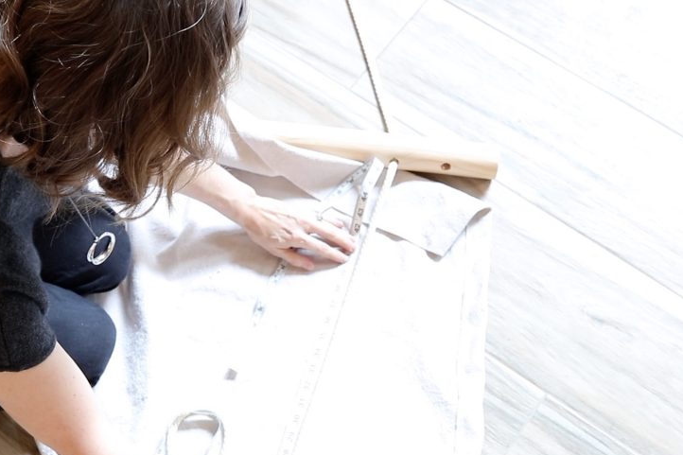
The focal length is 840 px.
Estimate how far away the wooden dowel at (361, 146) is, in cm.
126.2
